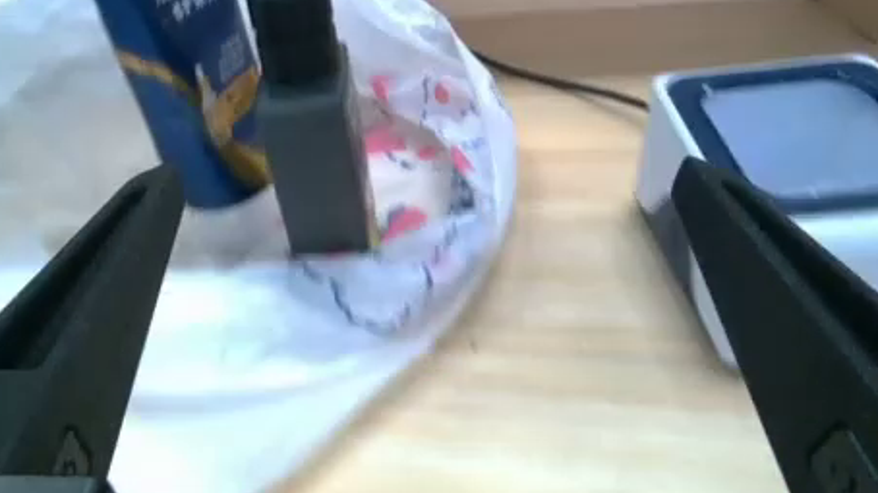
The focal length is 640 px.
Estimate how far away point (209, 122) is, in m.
0.293
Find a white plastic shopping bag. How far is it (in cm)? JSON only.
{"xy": [0, 207], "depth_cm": 31.2}
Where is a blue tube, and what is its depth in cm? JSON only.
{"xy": [167, 16], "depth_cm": 26.6}
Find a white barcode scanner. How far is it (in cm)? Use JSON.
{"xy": [824, 190], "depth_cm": 22.8}
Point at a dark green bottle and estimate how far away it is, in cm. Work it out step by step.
Position in the image: (306, 120)
Edges: (258, 119), (355, 103)
Apparent size = sqrt((355 - 258)**2 + (119 - 103)**2) = 98 px
Physical size ~ 3.8 cm
Distance from the camera = focal length * physical size / apparent size = 640 * 3.8 / 98 = 24.8 cm
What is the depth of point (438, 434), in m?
0.239
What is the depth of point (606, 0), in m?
0.544
